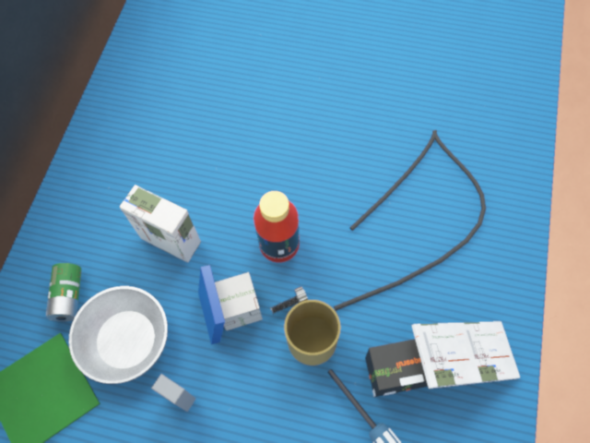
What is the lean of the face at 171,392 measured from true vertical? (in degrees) 90
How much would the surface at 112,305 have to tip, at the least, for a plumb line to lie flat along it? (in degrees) 44
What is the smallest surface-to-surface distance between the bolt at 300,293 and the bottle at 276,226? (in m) 0.040
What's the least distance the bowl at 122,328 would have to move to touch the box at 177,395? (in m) 0.025
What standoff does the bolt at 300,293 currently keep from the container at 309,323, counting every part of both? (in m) 0.008
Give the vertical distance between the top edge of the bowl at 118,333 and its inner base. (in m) 0.029
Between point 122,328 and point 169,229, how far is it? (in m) 0.138
